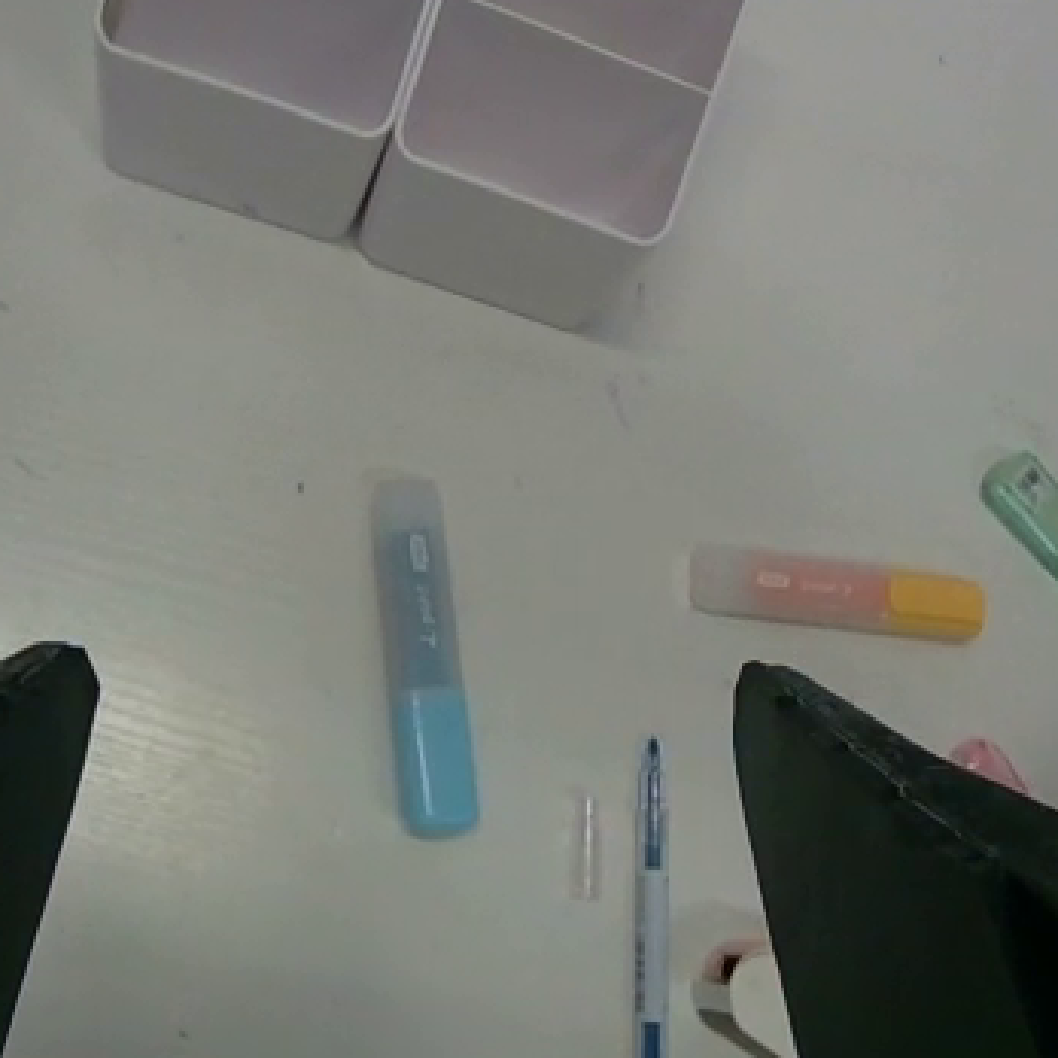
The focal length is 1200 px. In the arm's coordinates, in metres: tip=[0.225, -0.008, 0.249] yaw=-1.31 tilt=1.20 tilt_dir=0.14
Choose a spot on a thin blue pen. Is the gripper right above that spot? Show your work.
Thin blue pen: at (652, 819)
Going straight down, the gripper lands at: (224, 819)
Offset right in the picture ~ 0.144 m
Offset up in the picture ~ 0.003 m
Picture right, in the arm's axes = (cos(yaw), sin(yaw)) = (cos(-1.31), sin(-1.31)) = (0.258, -0.966)
Picture up, in the arm's axes = (-sin(yaw), cos(yaw)) = (0.966, 0.258)
Move = offset right * picture right + offset up * picture up = 0.144 * (0.258, -0.966) + 0.003 * (0.966, 0.258) = (0.040, -0.138) m
Target = tip + move = (0.225, -0.008) + (0.040, -0.138) = (0.265, -0.146) m
Distance to move = sqrt(0.040**2 + (-0.138)**2) = 0.144 m
Lined up (within 0.02 m)? 0.144 >= 0.02, so no
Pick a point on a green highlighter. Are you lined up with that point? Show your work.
Green highlighter: at (1023, 494)
Going straight down, the gripper lands at: (224, 819)
Offset right in the picture ~ 0.303 m
Offset up in the picture ~ 0.131 m
Picture right, in the arm's axes = (cos(yaw), sin(yaw)) = (cos(-1.31), sin(-1.31)) = (0.258, -0.966)
Picture up, in the arm's axes = (-sin(yaw), cos(yaw)) = (0.966, 0.258)
Move = offset right * picture right + offset up * picture up = 0.303 * (0.258, -0.966) + 0.131 * (0.966, 0.258) = (0.205, -0.259) m
Target = tip + move = (0.225, -0.008) + (0.205, -0.259) = (0.430, -0.267) m
Distance to move = sqrt(0.205**2 + (-0.259)**2) = 0.330 m
Lined up (within 0.02 m)? 0.330 >= 0.02, so no
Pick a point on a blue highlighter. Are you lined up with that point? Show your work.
Blue highlighter: at (408, 524)
Going straight down, the gripper lands at: (224, 819)
Offset right in the picture ~ 0.055 m
Offset up in the picture ~ 0.098 m
Picture right, in the arm's axes = (cos(yaw), sin(yaw)) = (cos(-1.31), sin(-1.31)) = (0.258, -0.966)
Picture up, in the arm's axes = (-sin(yaw), cos(yaw)) = (0.966, 0.258)
Move = offset right * picture right + offset up * picture up = 0.055 * (0.258, -0.966) + 0.098 * (0.966, 0.258) = (0.109, -0.028) m
Target = tip + move = (0.225, -0.008) + (0.109, -0.028) = (0.334, -0.036) m
Distance to move = sqrt(0.109**2 + (-0.028)**2) = 0.113 m
Lined up (within 0.02 m)? 0.113 >= 0.02, so no
